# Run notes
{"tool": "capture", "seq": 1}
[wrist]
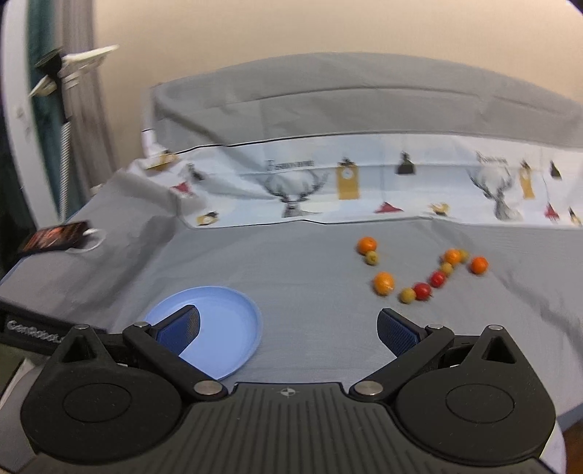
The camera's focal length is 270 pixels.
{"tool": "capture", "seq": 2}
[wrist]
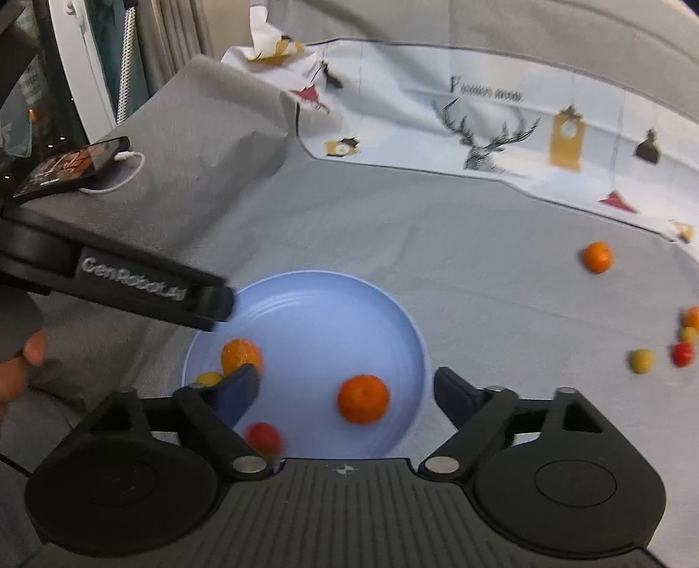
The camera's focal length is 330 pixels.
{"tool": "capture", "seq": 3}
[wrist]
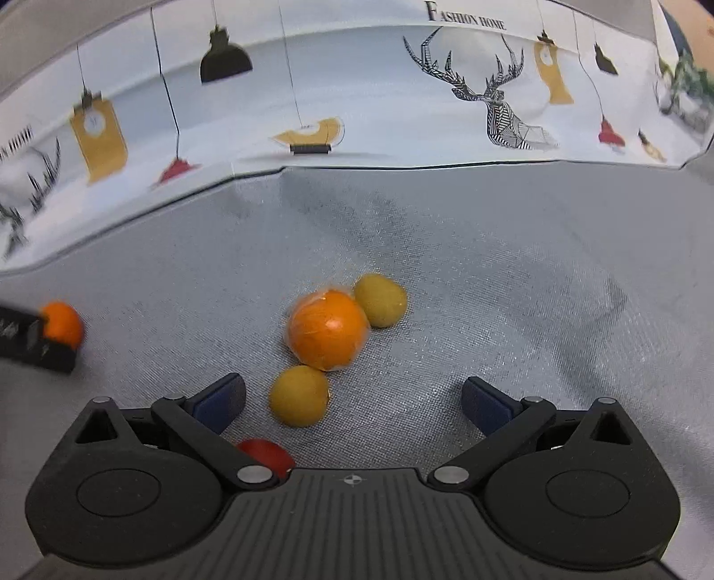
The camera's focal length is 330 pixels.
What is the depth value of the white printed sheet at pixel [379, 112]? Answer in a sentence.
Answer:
The distance from the camera to the white printed sheet at pixel [379, 112] comes out to 28.9 centimetres.
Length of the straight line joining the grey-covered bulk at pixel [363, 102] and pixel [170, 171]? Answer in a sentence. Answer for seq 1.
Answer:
A straight line from the grey-covered bulk at pixel [363, 102] to pixel [170, 171] would be 53.8 centimetres long.
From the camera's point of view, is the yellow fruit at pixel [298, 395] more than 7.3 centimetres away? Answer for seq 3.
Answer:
Yep.
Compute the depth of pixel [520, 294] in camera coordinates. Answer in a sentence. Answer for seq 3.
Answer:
Pixel [520, 294] has a depth from the camera of 17.3 centimetres.
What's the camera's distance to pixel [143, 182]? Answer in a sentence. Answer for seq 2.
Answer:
The picture puts pixel [143, 182] at a depth of 25.8 centimetres.
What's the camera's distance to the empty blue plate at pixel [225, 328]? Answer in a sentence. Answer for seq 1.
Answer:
The distance between the lens and the empty blue plate at pixel [225, 328] is 38.8 centimetres.
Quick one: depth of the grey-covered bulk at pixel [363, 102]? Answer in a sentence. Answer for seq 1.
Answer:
The scene depth at the grey-covered bulk at pixel [363, 102] is 62.4 centimetres.
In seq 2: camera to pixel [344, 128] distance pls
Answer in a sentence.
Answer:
Pixel [344, 128] appears at a camera distance of 53.6 centimetres.
